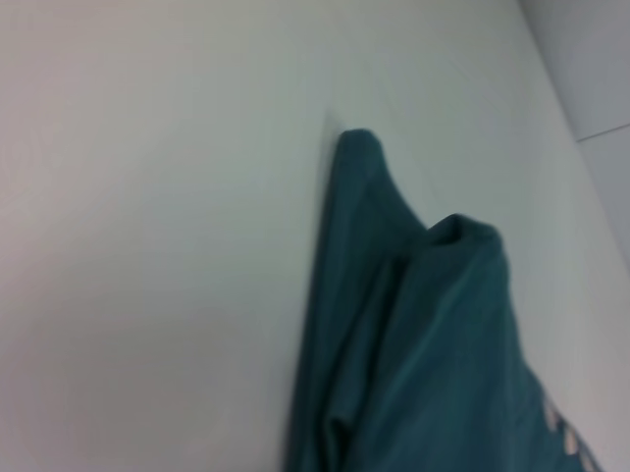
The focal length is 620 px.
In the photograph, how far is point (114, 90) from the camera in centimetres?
16.9

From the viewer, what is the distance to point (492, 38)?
63.9 cm

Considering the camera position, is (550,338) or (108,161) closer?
(108,161)

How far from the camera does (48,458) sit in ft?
0.408

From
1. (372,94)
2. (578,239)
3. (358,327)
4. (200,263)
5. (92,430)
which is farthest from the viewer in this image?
(578,239)

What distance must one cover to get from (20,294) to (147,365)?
36 mm

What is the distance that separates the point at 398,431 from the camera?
0.204m

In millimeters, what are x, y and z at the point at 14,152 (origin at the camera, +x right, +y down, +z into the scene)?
(-66, -19, 138)

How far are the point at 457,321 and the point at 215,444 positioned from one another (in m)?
0.111

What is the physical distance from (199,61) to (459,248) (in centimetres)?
12.4

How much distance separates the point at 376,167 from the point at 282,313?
97 mm

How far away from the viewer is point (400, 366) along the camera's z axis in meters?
0.214

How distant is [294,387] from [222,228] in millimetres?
56

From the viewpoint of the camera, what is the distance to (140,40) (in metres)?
0.183

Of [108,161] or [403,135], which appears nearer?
[108,161]

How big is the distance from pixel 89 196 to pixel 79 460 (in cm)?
6.1

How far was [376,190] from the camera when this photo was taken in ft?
0.908

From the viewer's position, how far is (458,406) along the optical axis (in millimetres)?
226

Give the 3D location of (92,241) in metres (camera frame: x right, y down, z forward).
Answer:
(-0.053, 0.001, 0.149)

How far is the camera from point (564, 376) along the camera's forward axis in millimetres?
508

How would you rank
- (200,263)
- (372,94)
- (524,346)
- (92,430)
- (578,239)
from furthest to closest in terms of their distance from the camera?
1. (578,239)
2. (524,346)
3. (372,94)
4. (200,263)
5. (92,430)

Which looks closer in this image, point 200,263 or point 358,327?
point 200,263

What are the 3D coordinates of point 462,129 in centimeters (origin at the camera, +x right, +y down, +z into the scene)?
(10.7, -7.7, 45.4)
